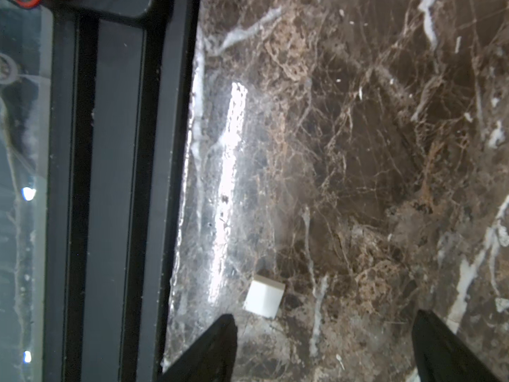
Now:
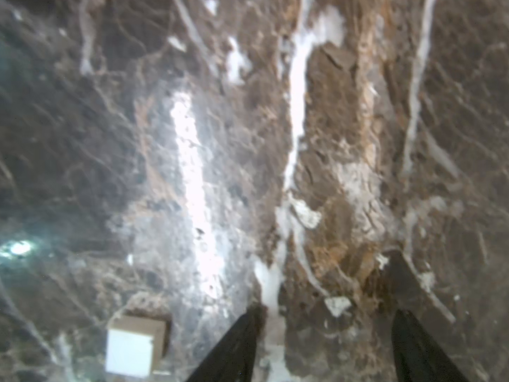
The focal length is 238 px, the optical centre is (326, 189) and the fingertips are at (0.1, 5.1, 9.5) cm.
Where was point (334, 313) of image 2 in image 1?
[498, 309]
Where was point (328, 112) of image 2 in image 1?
out of view
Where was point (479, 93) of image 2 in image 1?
out of view
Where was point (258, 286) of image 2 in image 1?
[458, 276]
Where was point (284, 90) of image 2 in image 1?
out of view
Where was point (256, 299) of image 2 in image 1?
[454, 285]
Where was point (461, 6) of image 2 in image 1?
out of view
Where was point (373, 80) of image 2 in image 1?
out of view
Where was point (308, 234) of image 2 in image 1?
[500, 250]
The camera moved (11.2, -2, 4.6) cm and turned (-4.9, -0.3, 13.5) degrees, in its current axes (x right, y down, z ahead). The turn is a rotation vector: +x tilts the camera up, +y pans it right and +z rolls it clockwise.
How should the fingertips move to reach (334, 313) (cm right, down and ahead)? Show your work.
Match in image 1: (498, 309)
Lens distortion: small
With the camera's turn undone = (498, 309) rotated by (4.9, 0.3, -13.5) degrees = (515, 243)
Disparity in x = 515 - 334 = 181 px
Pixels from centre = 515 - 326 = 189 px
Depth = (focal length * move right - pixels from centre * move ahead) / disparity = (238 * 11.2 - 189 * 4.6) / 181 = (2665.6 - 869.4) / 181 = 1796.2 / 181 = 9.9 cm
Right of the camera: about 0.3 cm
Down from the camera: about 4.8 cm
From the fingertips = (right, down, depth) - fingertips = (0.3, 4.8, 9.9) - (0.1, 5.1, 9.5) = (0.2, -0.3, 0.4) cm
Would the fingertips close on that exact spot? yes
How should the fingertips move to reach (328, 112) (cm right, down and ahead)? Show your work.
Match in image 1: out of view, so can't triangulate
Estimated depth: about 8.4 cm
Right of the camera = (x - centre x) * depth / focal length = (328 - 326) * 8.4 / 238 = 0.1 cm
Down from the camera = (y - centre y) * depth / focal length = (112 - 189) * 8.4 / 238 = -2.7 cm
From the fingertips = (right, down, depth) - fingertips = (0.1, -2.7, 8.4) - (0.1, 5.1, 9.5) = (0.0, -7.8, -1.1) cm
Would the fingertips close on that exact spot? no
